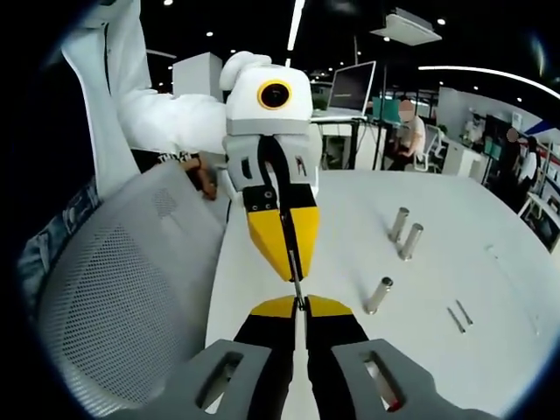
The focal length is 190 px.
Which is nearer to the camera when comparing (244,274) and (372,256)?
(244,274)

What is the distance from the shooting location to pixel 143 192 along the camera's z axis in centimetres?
19.7

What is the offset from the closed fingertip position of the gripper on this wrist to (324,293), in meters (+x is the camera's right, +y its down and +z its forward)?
(0.040, 0.042, 0.101)

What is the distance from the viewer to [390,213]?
1.242 ft

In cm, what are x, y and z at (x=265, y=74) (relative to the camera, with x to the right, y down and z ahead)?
(-1.9, -10.4, 10.9)

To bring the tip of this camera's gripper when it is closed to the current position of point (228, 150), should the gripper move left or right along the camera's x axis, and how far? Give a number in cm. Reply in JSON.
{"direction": "left", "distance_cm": 5.7}

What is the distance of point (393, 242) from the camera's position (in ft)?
0.982

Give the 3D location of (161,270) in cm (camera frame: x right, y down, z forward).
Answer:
(-17.1, 7.5, 19.5)

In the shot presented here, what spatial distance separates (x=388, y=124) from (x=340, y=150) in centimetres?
111.8

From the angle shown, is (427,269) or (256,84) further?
(427,269)

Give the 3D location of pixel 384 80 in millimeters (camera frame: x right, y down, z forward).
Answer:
(901, -1291, 1268)

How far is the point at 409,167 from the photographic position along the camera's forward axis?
1866mm

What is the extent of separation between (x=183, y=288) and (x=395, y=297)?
0.970ft

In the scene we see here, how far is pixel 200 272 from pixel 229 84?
0.848ft

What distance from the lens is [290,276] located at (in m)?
0.112

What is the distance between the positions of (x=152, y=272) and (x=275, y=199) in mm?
193

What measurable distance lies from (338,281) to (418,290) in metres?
0.128

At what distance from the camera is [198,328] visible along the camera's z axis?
0.200 meters

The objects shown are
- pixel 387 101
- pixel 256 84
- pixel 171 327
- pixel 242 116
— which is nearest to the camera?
pixel 256 84

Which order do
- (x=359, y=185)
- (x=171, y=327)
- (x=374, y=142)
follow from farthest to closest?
(x=374, y=142) → (x=359, y=185) → (x=171, y=327)

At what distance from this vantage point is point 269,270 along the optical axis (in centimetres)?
26.1

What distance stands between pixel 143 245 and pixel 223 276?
0.123m

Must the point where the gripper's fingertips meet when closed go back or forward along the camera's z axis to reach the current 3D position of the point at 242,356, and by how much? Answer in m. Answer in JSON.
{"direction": "back", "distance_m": 0.076}

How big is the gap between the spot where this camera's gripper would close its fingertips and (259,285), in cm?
12.7

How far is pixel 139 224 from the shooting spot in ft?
0.597

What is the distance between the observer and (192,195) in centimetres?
28.7
